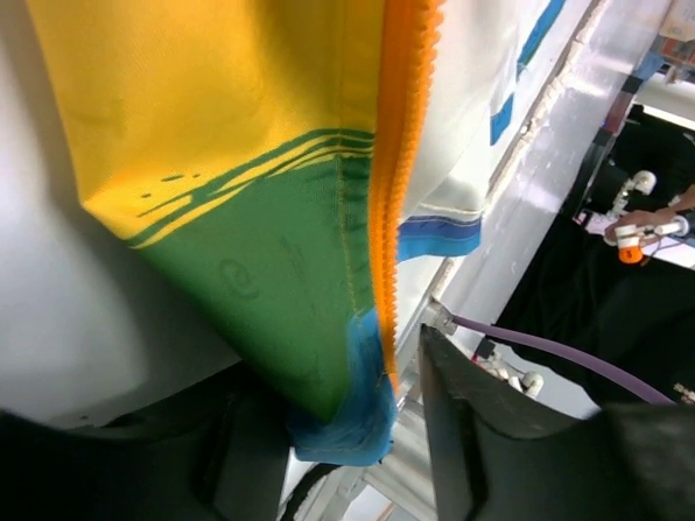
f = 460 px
Is the orange zipper to the gripper's left or to its right? right
What's the depth to the orange zipper, in inches? about 3 inches
